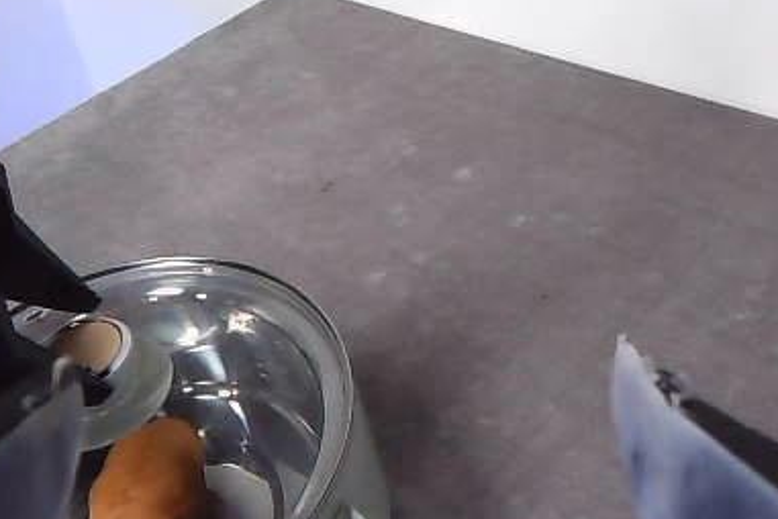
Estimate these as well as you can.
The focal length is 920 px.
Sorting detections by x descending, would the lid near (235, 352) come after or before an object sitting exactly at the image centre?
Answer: after
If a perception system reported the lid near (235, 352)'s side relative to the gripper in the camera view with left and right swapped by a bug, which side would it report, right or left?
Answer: right
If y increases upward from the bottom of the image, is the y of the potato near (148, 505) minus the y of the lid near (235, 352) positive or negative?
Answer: negative
